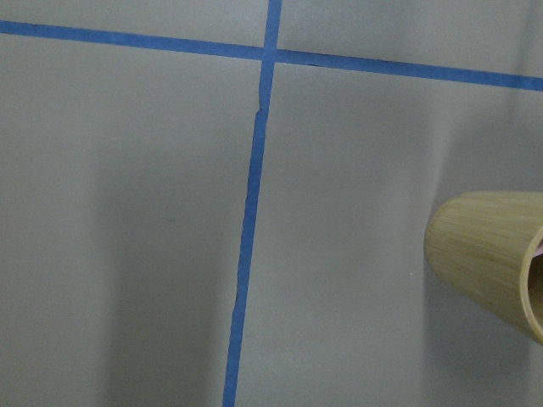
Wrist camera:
Along the camera's viewing axis, the spot at pixel (401,263) is 32 cm out.
From the lens, the spot at pixel (333,137) is about 31 cm away.
The spot at pixel (5,167) and the spot at pixel (87,91) sit about 9 cm from each other.
Measured in 3D, the distance from the spot at pixel (182,299) to the spot at pixel (401,263) is 18 cm.
The distance between the lens and the spot at pixel (259,236) is 32 cm.
From where the picture was taken, the spot at pixel (5,167) is about 32 cm away.
Between the spot at pixel (259,236) and the spot at pixel (299,331), the distance is 8 cm.
The distance from the camera to the spot at pixel (87,91) is 31 cm.
